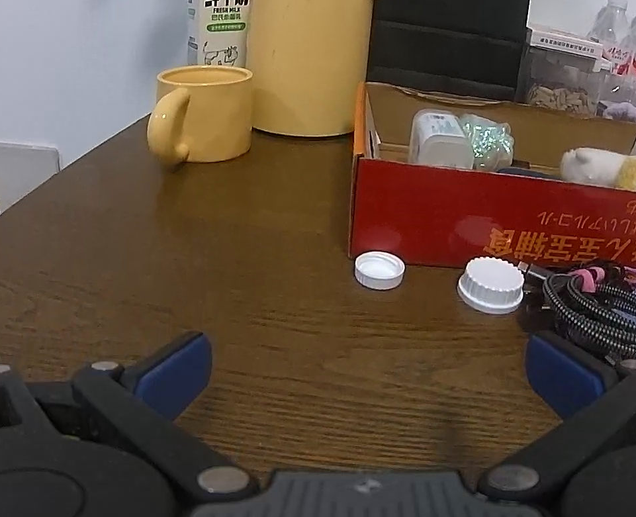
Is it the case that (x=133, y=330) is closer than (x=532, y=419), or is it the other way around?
(x=532, y=419)

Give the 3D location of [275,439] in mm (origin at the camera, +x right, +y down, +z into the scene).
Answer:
(-19, 77, 199)

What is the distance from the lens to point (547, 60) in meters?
0.551

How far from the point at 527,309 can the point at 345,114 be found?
32.8cm

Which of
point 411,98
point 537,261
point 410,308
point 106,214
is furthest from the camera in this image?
point 411,98

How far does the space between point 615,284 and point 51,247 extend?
38.1 centimetres

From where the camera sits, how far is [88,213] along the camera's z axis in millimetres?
359

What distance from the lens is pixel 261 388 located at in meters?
0.224

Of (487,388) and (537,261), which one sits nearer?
(487,388)

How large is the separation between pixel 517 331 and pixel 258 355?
14.3 cm

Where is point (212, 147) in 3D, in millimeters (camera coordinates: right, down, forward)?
(-100, -102, 448)

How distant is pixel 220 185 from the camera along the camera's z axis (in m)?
0.416

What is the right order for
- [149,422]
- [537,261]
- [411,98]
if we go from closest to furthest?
[149,422] < [537,261] < [411,98]

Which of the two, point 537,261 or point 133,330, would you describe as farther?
point 537,261

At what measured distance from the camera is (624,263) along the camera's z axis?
0.991ft

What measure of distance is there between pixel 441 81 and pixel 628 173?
0.315 metres

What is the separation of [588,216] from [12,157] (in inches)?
42.14

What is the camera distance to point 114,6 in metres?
0.734

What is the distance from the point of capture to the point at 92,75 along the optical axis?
0.803 metres

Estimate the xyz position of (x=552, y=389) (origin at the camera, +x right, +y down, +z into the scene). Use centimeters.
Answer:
(6.2, 3.6, 11.9)

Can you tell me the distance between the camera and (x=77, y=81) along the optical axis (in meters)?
0.815

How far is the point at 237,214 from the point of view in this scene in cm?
37.0

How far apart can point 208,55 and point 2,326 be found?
1.479 ft
